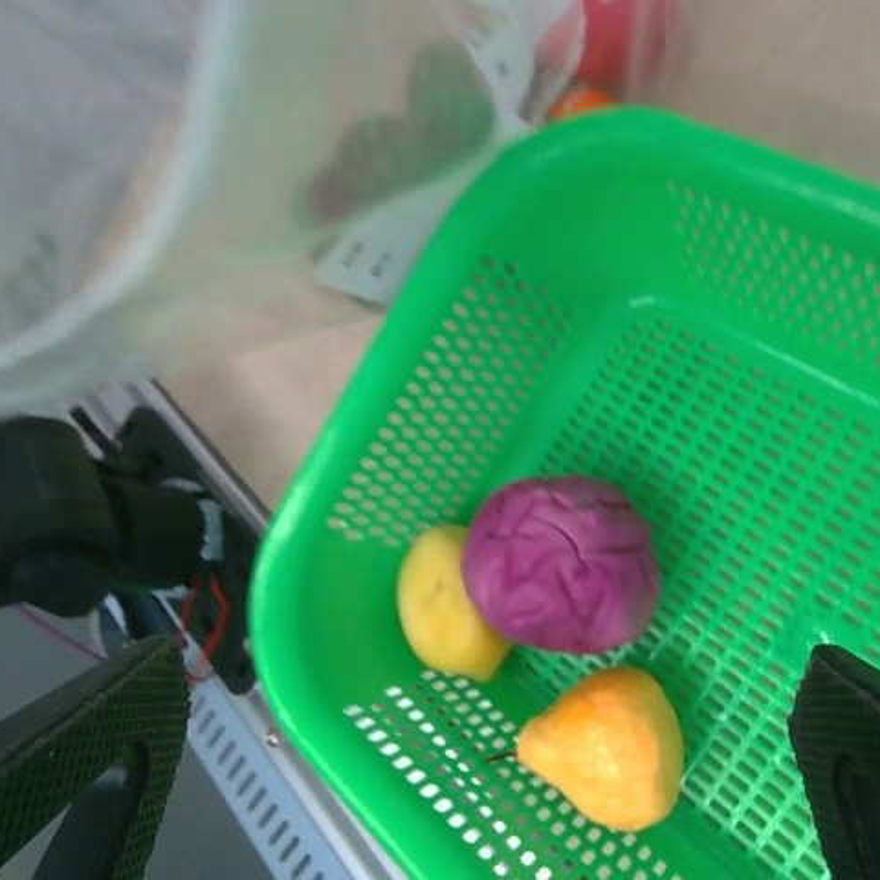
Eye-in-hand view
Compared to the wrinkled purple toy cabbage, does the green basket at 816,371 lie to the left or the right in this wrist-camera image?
right
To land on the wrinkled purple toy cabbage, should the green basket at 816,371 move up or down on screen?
down
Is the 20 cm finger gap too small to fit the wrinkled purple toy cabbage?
no
